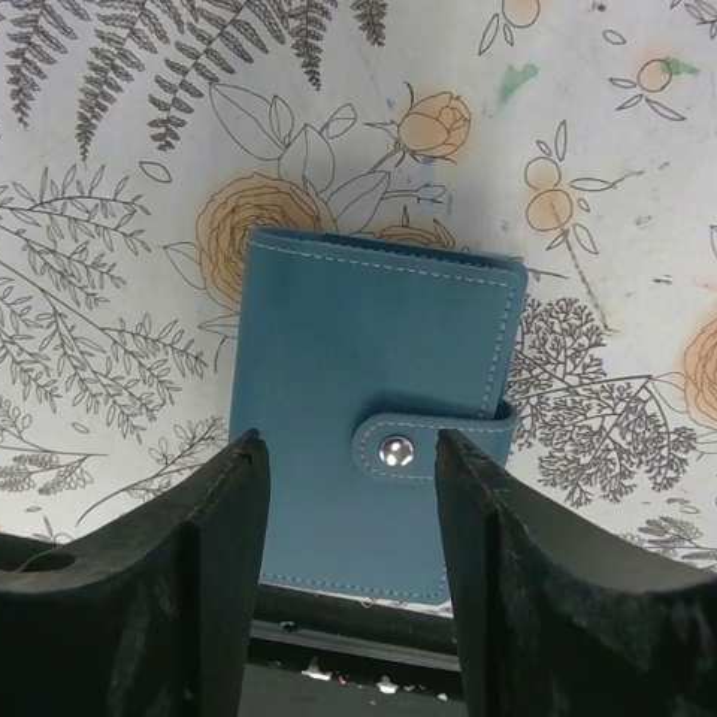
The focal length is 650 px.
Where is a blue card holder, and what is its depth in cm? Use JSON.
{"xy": [378, 320], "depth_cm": 17.0}
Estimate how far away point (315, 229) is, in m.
0.18
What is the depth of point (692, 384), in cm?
19.3
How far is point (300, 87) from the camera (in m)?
0.17
